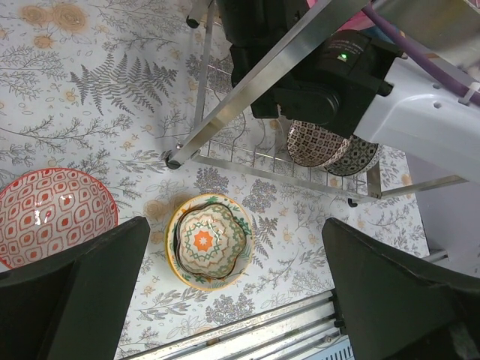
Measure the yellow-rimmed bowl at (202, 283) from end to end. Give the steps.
Physical size ≈ 12.2 cm
Edges: (209, 194), (209, 290)
Size in pixels = 290 - 194 = 96 px
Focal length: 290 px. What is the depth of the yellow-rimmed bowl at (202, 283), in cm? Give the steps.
Depth = focal length × physical size / size in pixels = 290 × 12.2 / 96 = 36.9 cm
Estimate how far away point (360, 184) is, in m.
0.626
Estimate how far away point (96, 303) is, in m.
0.095
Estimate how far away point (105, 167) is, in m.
0.394
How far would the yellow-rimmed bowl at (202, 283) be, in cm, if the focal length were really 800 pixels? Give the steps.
Depth = focal length × physical size / size in pixels = 800 × 12.2 / 96 = 101.7 cm
